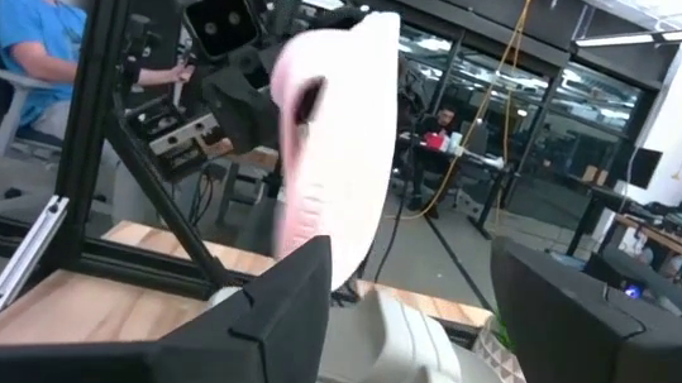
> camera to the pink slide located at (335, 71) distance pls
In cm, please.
The pink slide located at (335, 71) sits about 18.3 centimetres away.
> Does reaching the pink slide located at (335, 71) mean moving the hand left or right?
My answer: left.
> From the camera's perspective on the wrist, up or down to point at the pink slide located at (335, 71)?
Head up to aim at the pink slide located at (335, 71).
